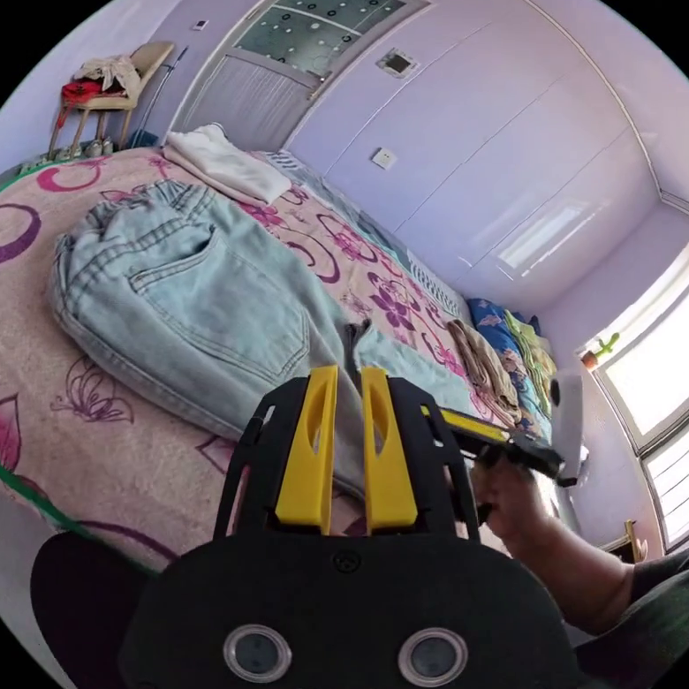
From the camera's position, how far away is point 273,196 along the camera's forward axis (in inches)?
26.93

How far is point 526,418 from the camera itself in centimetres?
106.0

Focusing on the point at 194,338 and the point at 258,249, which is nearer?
the point at 194,338

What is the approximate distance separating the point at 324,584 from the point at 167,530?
9.05 inches

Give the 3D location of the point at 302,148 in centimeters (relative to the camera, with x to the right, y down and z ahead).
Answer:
(-34.5, -157.0, 163.9)

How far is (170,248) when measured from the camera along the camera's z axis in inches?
9.64

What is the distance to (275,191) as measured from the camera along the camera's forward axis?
715 millimetres

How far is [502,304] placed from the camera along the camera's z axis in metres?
2.245

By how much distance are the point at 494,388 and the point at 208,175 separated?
1.322m

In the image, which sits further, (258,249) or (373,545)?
(258,249)

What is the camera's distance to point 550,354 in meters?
1.825

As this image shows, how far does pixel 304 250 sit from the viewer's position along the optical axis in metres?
0.710

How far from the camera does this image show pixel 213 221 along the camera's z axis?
1.083 feet

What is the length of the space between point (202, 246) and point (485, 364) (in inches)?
45.60

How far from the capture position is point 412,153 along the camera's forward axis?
1.582 meters

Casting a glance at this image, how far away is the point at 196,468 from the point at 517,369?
5.482 ft

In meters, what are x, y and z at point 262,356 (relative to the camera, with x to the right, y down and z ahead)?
(-0.103, 0.014, 0.302)

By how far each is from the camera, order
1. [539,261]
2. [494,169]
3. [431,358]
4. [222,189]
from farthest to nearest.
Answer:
[539,261] → [494,169] → [431,358] → [222,189]

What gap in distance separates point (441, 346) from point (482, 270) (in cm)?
158.2

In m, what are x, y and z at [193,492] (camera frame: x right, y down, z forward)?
(-0.151, 0.140, 0.189)

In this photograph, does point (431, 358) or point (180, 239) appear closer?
point (180, 239)

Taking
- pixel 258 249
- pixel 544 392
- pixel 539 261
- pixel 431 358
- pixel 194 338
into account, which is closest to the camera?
pixel 194 338

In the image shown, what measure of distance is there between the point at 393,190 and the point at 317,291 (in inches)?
70.54
